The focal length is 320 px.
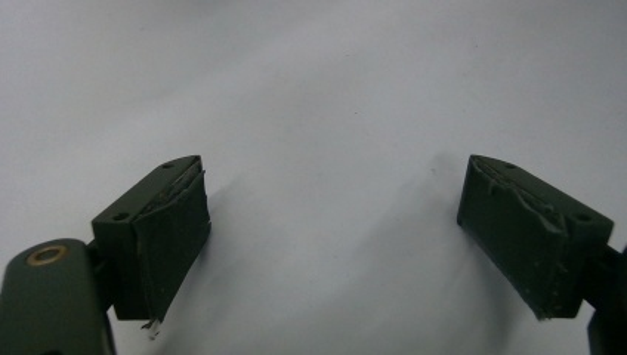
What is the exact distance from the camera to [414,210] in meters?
0.10

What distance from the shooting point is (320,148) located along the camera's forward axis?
0.11 metres

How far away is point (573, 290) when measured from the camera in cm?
6.2

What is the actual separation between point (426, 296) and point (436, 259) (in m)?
0.01

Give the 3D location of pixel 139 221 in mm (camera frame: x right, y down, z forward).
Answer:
(-33, 8, 61)

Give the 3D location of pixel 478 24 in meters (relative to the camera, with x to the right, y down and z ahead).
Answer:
(0.073, -0.068, 0.142)

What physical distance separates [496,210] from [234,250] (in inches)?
2.88

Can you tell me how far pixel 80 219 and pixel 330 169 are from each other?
8.3 centimetres

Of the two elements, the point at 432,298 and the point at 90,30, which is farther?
the point at 90,30

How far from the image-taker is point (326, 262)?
0.10 m

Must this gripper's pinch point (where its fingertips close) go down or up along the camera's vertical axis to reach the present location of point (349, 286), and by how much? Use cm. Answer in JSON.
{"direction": "down", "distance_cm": 3.0}

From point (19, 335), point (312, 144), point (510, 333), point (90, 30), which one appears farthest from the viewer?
point (90, 30)

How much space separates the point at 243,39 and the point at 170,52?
31 millimetres

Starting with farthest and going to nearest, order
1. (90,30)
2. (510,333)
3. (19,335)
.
(90,30)
(510,333)
(19,335)

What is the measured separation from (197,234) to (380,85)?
0.09 m

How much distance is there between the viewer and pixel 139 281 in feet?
0.21

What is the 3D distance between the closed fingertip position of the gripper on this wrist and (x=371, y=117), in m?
0.03

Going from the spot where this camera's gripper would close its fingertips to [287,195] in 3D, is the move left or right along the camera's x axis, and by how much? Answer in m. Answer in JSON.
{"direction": "left", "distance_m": 0.018}

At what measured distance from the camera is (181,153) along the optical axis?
4.49 inches

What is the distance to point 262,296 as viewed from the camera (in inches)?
3.66

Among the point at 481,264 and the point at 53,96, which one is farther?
the point at 53,96

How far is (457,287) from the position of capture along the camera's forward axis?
9.4 cm

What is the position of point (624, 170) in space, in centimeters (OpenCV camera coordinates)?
(10.8, -0.2, 11.0)

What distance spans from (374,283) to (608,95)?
120mm

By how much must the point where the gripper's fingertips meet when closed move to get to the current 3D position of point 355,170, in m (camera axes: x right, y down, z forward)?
(0.005, -0.004, -0.001)

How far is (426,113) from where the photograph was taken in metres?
0.12

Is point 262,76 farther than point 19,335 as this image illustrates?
Yes
